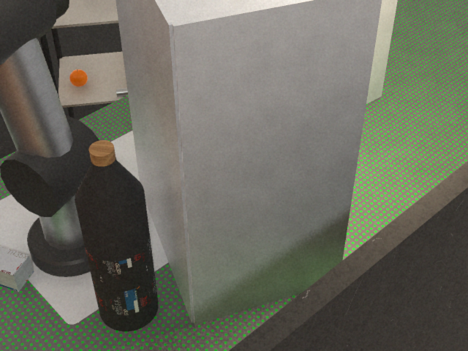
**Question:** what is distance of the bottle located at (117, 240) to the camera
A rough figure will do. Don't use digits.
**Answer:** Eight hundred ninety millimetres

**Question:** What distance separates the point at (196, 204) from the camera? A rough figure will do. Don't use digits.
**Answer:** Eight hundred sixty-six millimetres

**Question:** distance from camera to the point at (50, 248)? A rough figure will do. Don't use digits.
**Answer:** One thousand ninety-two millimetres

**Question:** Report the depth difference of the point at (74, 17) with respect to the point at (186, 254). A rough figure will do. Don't use digits.
**Answer:** One thousand three hundred eight millimetres

**Question:** Estimate depth: the point at (189, 215). A rough figure will do. Don't use digits.
**Answer:** Eight hundred seventy-four millimetres

**Question:** The point at (150, 140) closer than 1600 millimetres to the lens? Yes or no?
**Answer:** Yes

**Question:** Checking: how far is the point at (47, 31) from my camera right now? A rough figure will do. Don't use digits.
**Answer:** Nine hundred twenty-four millimetres

